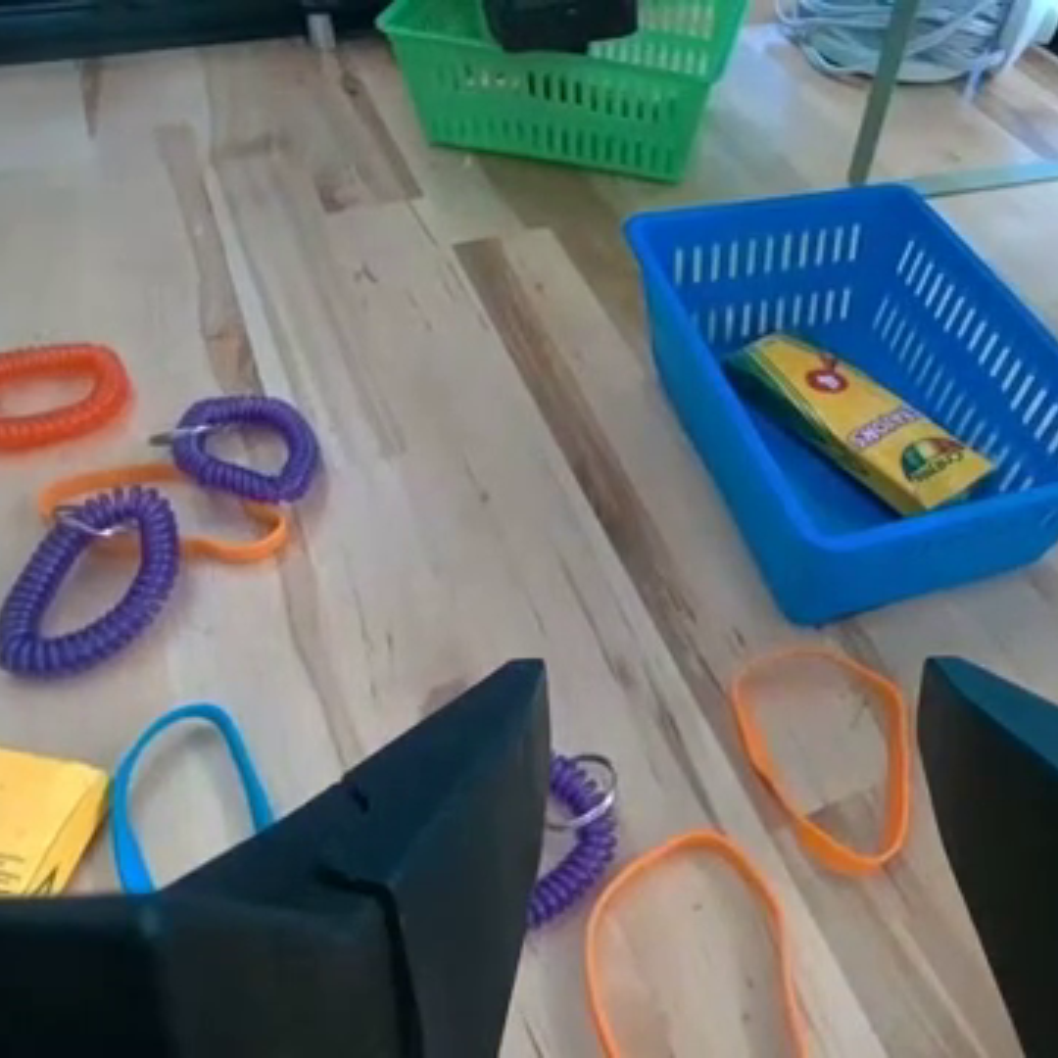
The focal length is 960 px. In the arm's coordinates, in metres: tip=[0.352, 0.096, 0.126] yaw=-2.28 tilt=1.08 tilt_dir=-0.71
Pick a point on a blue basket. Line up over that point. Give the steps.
Blue basket: at (841, 265)
Going straight down, the gripper lands at: (701, 1019)
Error right in the picture ≈ 0.056 m
Error up in the picture ≈ 0.257 m
Picture right, in the arm's axes = (cos(yaw), sin(yaw)) = (cos(-2.28), sin(-2.28)) = (-0.651, -0.759)
Picture up, in the arm's axes = (-sin(yaw), cos(yaw)) = (0.759, -0.651)
Move = error right × picture right + error up × picture up = 0.056 × (-0.651, -0.759) + 0.257 × (0.759, -0.651) = (0.159, -0.210) m
New position = tip + move = (0.352, 0.096) + (0.159, -0.210) = (0.511, -0.114) m
Distance to move = √(0.159² + (-0.210)²) = 0.263 m
Already lined up (within 0.02 m)? 0.263 ≥ 0.02, so no
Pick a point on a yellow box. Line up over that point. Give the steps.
Yellow box: at (1, 824)
Going straight down, the gripper lands at: (701, 1019)
Error right in the picture ≈ -0.161 m
Error up in the picture ≈ 0.033 m
Picture right, in the arm's axes = (cos(yaw), sin(yaw)) = (cos(-2.28), sin(-2.28)) = (-0.651, -0.759)
Picture up, in the arm's axes = (-sin(yaw), cos(yaw)) = (0.759, -0.651)
Move = error right × picture right + error up × picture up = -0.161 × (-0.651, -0.759) + 0.033 × (0.759, -0.651) = (0.130, 0.101) m
New position = tip + move = (0.352, 0.096) + (0.130, 0.101) = (0.482, 0.197) m
Distance to move = √(0.130² + 0.101²) = 0.165 m
Already lined up (within 0.02 m)? 0.165 ≥ 0.02, so no
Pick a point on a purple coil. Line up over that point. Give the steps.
Purple coil: at (39, 656)
Going straight down, the gripper lands at: (701, 1019)
Error right in the picture ≈ -0.177 m
Error up in the picture ≈ 0.082 m
Picture right, in the arm's axes = (cos(yaw), sin(yaw)) = (cos(-2.28), sin(-2.28)) = (-0.651, -0.759)
Picture up, in the arm's axes = (-sin(yaw), cos(yaw)) = (0.759, -0.651)
Move = error right × picture right + error up × picture up = -0.177 × (-0.651, -0.759) + 0.082 × (0.759, -0.651) = (0.177, 0.081) m
New position = tip + move = (0.352, 0.096) + (0.177, 0.081) = (0.529, 0.177) m
Distance to move = √(0.177² + 0.081²) = 0.195 m
Already lined up (within 0.02 m)? 0.195 ≥ 0.02, so no
